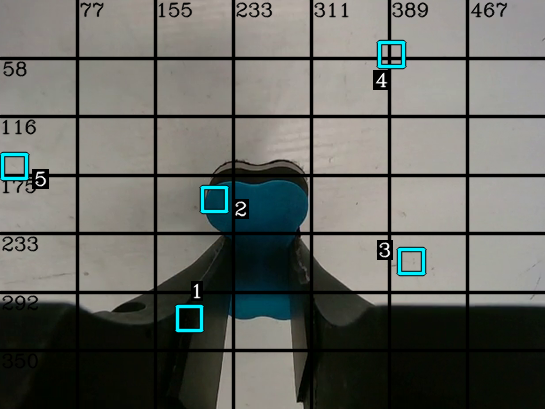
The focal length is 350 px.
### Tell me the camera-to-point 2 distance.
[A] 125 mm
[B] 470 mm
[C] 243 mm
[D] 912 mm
A

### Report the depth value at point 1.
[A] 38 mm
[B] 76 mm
B

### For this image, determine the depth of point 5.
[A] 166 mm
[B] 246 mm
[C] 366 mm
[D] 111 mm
A

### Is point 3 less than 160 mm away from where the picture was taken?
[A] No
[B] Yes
A

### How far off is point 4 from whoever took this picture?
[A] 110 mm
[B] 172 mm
B

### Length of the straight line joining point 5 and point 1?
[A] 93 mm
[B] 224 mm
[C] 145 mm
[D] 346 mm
C

